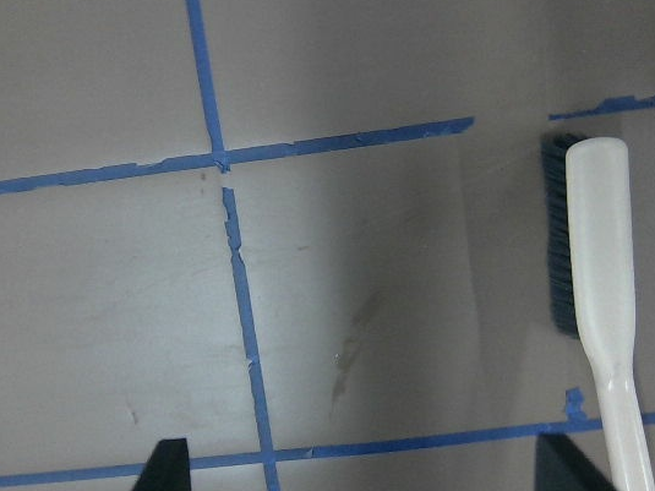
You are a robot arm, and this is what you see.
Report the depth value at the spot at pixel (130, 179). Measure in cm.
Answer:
Estimated at 42.1 cm.
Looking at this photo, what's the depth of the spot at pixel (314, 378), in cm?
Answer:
Looks like 44.2 cm.
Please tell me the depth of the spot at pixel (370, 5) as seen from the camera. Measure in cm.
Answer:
It's 39.9 cm away.
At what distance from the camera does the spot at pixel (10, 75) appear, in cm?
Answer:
Depth: 41.0 cm.
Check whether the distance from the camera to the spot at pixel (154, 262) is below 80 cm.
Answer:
yes
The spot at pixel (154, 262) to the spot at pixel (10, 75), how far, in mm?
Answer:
They're about 172 mm apart.
